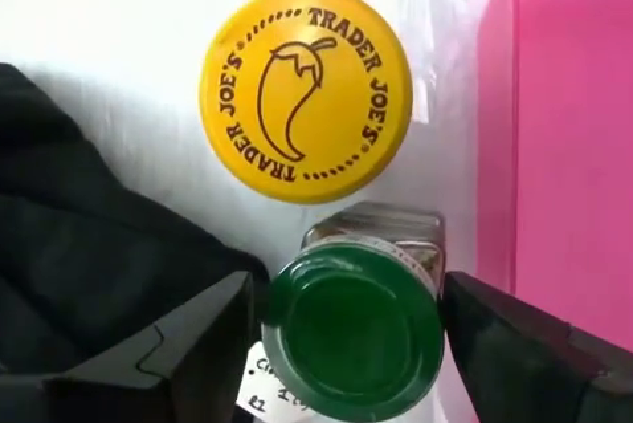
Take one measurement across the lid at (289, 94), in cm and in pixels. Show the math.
True span ≈ 5.0 cm
Edges: (200, 94), (411, 94)
Apparent span = 411 − 200 = 211 px
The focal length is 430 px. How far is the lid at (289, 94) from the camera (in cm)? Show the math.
Depth = focal length × true span ÷ apparent span = 430 × 5.0 ÷ 211 = 10.2 cm
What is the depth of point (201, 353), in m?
0.068
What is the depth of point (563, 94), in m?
0.202
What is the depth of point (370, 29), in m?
0.097
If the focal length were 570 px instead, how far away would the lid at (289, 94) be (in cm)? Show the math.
Depth = focal length × true span ÷ apparent span = 570 × 5.0 ÷ 211 = 13.5 cm
